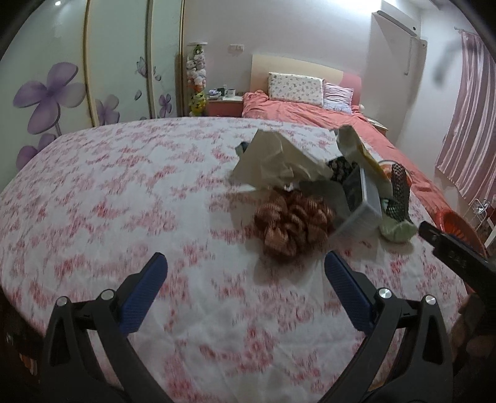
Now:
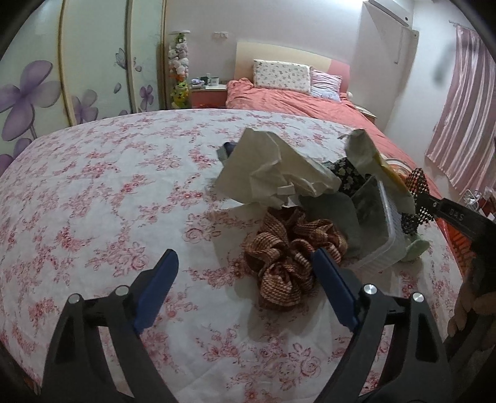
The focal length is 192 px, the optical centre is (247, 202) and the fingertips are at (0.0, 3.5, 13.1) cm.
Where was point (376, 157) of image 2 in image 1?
[360, 147]
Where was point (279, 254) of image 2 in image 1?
[279, 217]
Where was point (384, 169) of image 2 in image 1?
[366, 158]
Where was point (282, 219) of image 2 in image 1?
[284, 195]
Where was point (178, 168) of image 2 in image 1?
[203, 162]
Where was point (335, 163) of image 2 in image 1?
[331, 160]
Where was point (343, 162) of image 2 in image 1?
[336, 159]
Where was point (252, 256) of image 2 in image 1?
[259, 218]
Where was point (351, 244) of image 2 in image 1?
[338, 216]
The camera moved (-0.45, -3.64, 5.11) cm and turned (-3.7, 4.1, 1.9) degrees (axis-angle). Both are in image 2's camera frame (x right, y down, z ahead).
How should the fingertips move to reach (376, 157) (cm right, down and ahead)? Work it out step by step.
Same point in image 1: (360, 147)
Lens distortion: too large to triangulate
Estimated depth ≈ 14.7 cm
Right of the camera ≈ 12.2 cm
Down from the camera ≈ -4.3 cm
Offset = (right, down, depth) − fingertips = (12.2, -4.3, 14.7) − (0.0, 3.5, 13.1) = (12.2, -7.8, 1.6) cm
If I closed now, would that point be between the fingertips? no
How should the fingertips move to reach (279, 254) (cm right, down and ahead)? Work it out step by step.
Same point in image 1: (279, 217)
Lens distortion: small
With the camera's turn undone = (279, 217) rotated by (3.7, -4.1, -1.9) degrees = (265, 204)
Parallax in y = 204 − 254 = -50 px
Pixels from centre = 204 − 202 = 2 px
Depth = (focal length × move down − pixels from centre × move ahead) ÷ parallax = (192 × (-3.64) − 2 × 5.11) ÷ (-50) = (-698.88 − 10.22) ÷ (-50) = -709.1 ÷ (-50) = 14.2 cm
Right of the camera ≈ 2.4 cm
Down from the camera ≈ 4.0 cm
Offset = (right, down, depth) − fingertips = (2.4, 4.0, 14.2) − (0.0, 3.5, 13.1) = (2.4, 0.5, 1.1) cm
If I closed now, would that point be between the fingertips? maybe
